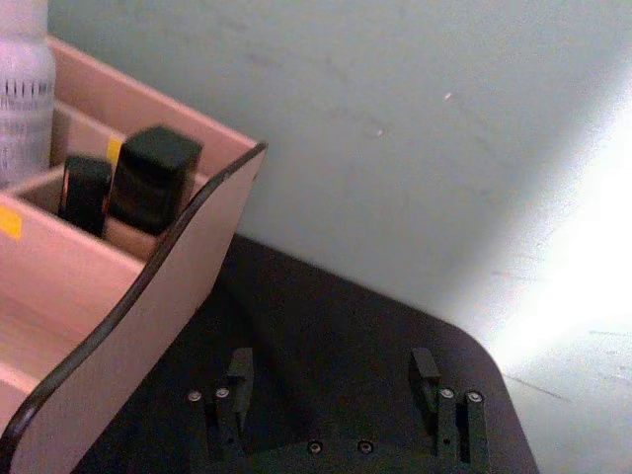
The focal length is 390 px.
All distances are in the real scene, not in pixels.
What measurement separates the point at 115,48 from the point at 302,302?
27.7cm

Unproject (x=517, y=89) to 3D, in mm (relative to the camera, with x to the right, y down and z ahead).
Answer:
(166, -120, 313)

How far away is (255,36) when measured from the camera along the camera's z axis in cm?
31.5

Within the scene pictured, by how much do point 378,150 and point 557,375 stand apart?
36.4 cm

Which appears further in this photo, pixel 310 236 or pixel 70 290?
pixel 310 236

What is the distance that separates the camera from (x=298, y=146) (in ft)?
1.176

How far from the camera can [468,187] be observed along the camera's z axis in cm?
36.0

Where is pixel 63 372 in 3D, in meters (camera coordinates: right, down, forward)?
(-0.084, 0.046, 0.130)

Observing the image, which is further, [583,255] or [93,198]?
[583,255]

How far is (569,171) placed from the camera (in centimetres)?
34.2

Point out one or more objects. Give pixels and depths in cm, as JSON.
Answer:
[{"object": "white bottle", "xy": [25, 89], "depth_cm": 17.1}]

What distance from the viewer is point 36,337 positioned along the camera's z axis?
189 mm

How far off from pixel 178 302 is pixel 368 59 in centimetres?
23.7

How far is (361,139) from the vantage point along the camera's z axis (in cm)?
34.8

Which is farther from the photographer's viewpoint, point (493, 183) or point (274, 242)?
point (274, 242)

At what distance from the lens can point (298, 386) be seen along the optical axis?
0.939 ft

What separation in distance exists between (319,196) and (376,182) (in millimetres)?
57

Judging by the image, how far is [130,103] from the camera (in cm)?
25.6
